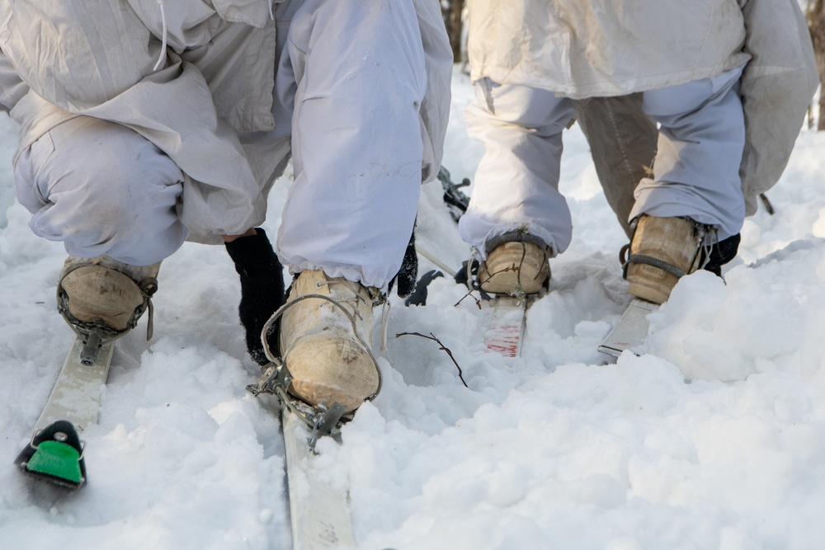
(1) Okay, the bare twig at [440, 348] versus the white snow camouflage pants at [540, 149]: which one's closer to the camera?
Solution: The bare twig, I think.
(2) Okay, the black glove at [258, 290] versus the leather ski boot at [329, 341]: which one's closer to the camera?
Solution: The leather ski boot, I think.
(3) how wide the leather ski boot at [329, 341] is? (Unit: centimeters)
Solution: About 11 centimeters across.
